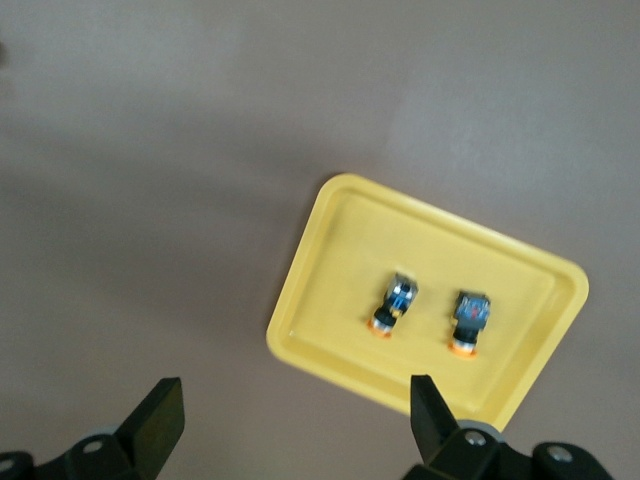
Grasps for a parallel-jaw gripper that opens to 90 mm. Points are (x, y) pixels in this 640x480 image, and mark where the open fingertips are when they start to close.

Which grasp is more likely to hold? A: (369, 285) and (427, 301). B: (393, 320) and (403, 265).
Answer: A

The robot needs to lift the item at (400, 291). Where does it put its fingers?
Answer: [[372, 296], [409, 313]]

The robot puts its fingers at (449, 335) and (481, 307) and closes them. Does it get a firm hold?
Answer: No

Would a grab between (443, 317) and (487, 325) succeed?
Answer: Yes

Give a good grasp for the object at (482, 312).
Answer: [[443, 325], [491, 317]]

